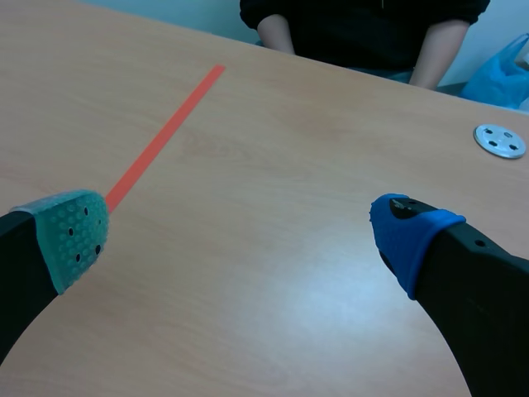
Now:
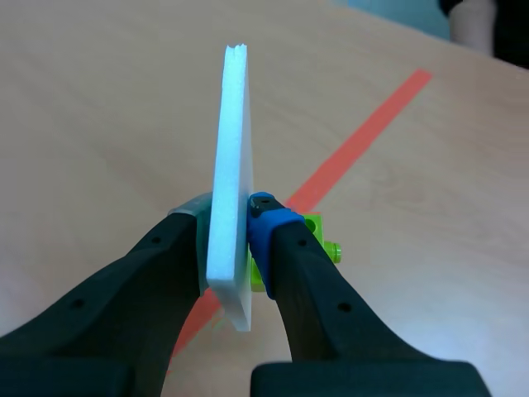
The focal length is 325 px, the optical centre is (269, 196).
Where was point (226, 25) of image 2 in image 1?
[68, 54]
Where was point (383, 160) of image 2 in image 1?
[192, 131]
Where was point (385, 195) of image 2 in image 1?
[194, 151]
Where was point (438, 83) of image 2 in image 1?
[230, 73]
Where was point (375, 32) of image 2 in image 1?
[186, 41]
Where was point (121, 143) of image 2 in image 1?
[5, 159]
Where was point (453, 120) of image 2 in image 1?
[238, 96]
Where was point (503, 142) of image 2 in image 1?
[268, 104]
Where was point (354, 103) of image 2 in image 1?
[172, 98]
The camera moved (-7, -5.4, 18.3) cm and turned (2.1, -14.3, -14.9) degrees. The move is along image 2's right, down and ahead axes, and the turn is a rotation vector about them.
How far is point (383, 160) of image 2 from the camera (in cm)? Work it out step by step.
Same point in image 1: (192, 131)
Lens distortion: small
Corrected for the turn = (192, 131) rotated by (-2.1, 14.3, 14.9) degrees = (291, 138)
Shift in x = 291 − 383 = -92 px
Pixels from centre = 291 − 269 = 22 px
Depth = (focal length × move right − pixels from centre × move ahead) ÷ shift = (325 × (-7) − 22 × 18.3) ÷ (-92) = (-2275 − 402.6) ÷ (-92) = -2677.6 ÷ (-92) = 29.1 cm
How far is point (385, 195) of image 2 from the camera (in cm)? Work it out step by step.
Same point in image 1: (194, 151)
Lens distortion: small
Corrected for the turn = (194, 151) rotated by (-2.1, 14.3, 14.9) degrees = (288, 157)
Shift in x = 288 − 385 = -97 px
Pixels from centre = 288 − 269 = 19 px
Depth = (focal length × move right − pixels from centre × move ahead) ÷ shift = (325 × (-7) − 19 × 18.3) ÷ (-97) = (-2275 − 347.7) ÷ (-97) = -2622.7 ÷ (-97) = 27.0 cm
